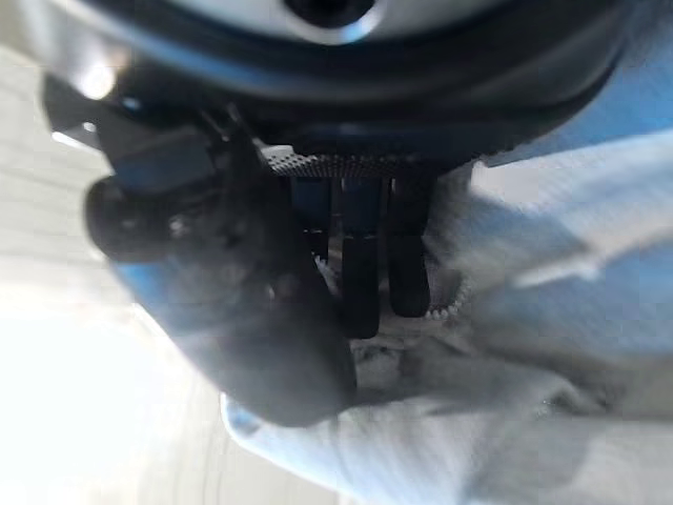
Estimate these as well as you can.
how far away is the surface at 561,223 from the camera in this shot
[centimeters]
I'd estimate 8.4 centimeters.
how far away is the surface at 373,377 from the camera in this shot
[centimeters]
I'd estimate 10.9 centimeters.
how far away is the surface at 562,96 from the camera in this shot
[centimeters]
I'd estimate 5.4 centimeters.
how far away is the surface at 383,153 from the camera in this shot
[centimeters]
I'd estimate 6.4 centimeters.
